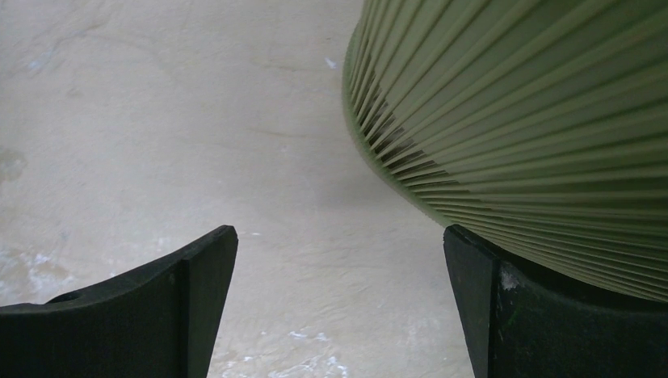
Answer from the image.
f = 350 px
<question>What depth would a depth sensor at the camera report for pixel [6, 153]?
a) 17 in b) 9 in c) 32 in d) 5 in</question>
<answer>b) 9 in</answer>
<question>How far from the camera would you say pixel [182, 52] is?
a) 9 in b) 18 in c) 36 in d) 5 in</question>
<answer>a) 9 in</answer>
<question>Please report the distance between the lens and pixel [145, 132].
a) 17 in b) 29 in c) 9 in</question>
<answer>c) 9 in</answer>
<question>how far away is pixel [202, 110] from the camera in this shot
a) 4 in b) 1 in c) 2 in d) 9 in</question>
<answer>d) 9 in</answer>
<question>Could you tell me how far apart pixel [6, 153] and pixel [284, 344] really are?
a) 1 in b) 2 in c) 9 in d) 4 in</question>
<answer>c) 9 in</answer>
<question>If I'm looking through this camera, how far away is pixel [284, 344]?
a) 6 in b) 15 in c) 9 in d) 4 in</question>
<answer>c) 9 in</answer>
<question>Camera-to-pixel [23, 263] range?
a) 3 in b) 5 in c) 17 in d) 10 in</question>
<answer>d) 10 in</answer>
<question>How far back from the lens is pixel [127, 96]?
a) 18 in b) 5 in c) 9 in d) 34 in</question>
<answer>c) 9 in</answer>
